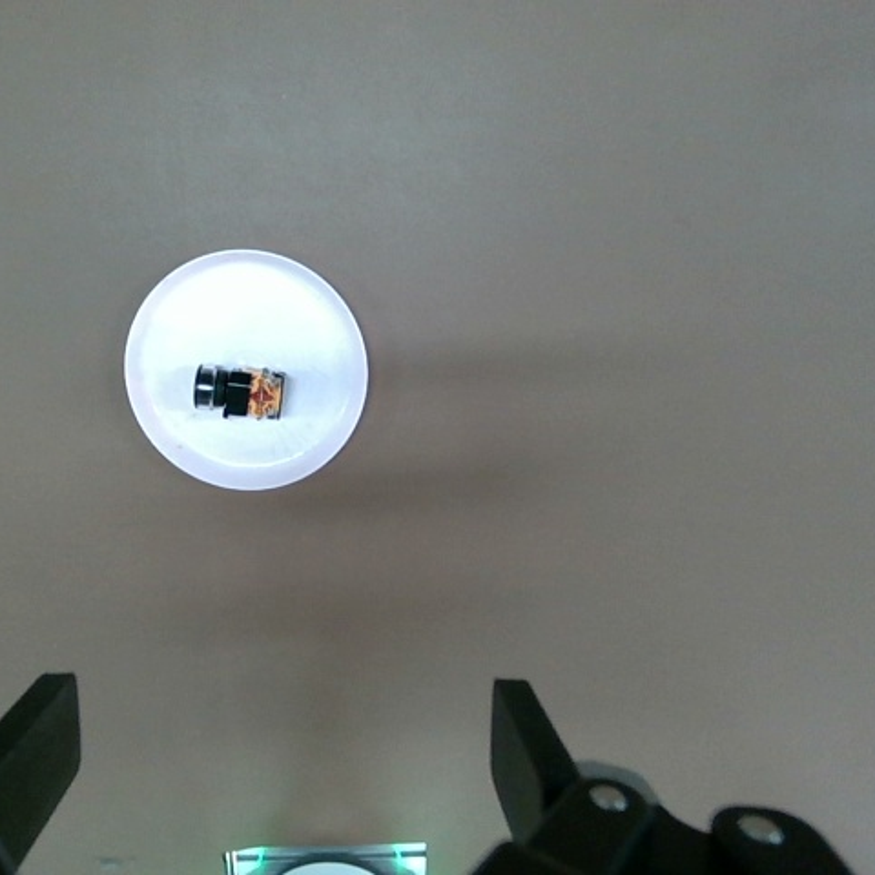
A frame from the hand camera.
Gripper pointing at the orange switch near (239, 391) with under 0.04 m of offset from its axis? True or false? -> False.
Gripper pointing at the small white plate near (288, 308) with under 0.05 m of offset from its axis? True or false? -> False.
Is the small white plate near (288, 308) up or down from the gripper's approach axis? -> It's up in the gripper's frame.
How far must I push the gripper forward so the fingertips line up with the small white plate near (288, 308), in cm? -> Around 38.1 cm to go.
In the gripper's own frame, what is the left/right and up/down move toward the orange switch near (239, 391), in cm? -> It's 5.9 cm left and 5.4 cm up.
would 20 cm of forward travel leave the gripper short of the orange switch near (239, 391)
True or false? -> True.
